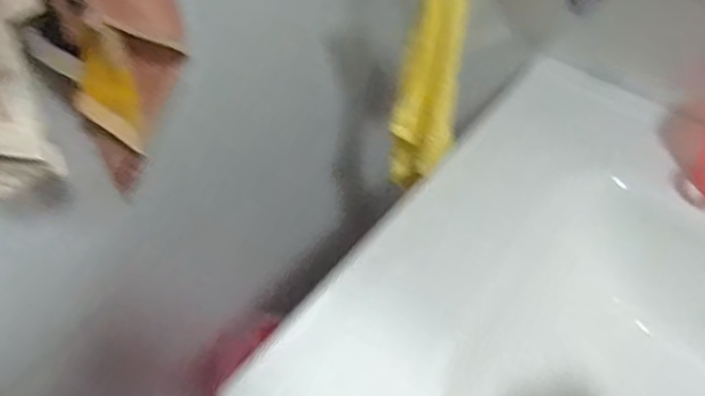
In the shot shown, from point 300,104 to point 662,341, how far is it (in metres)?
0.50

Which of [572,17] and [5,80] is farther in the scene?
[572,17]

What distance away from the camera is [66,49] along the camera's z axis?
46.0cm

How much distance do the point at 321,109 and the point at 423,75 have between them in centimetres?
28.3

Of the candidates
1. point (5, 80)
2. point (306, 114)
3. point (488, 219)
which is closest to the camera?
point (5, 80)

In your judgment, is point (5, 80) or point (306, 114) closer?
point (5, 80)

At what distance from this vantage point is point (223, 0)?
24.62 inches

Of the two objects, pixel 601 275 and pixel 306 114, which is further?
pixel 306 114

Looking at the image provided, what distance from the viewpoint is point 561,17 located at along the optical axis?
2.165ft

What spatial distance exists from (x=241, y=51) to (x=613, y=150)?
393mm

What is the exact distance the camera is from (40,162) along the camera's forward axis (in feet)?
1.38

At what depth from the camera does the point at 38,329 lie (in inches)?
25.65

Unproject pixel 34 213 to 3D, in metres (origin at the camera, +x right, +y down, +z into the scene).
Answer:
(-0.267, 0.012, 0.599)

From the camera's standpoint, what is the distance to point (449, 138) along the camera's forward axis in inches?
25.81

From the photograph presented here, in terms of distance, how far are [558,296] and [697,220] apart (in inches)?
6.22

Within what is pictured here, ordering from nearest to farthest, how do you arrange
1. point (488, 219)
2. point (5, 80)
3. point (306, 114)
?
1. point (5, 80)
2. point (488, 219)
3. point (306, 114)

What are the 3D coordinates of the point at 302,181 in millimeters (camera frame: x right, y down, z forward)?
(-67, -24, 934)

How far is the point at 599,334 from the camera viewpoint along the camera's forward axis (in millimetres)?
614

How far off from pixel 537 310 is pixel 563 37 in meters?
0.28

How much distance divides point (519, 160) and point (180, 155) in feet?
1.12

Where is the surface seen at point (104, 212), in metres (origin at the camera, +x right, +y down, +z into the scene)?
(-0.230, 0.013, 0.655)

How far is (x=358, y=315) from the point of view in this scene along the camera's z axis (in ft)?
1.72

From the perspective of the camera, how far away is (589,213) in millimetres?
623
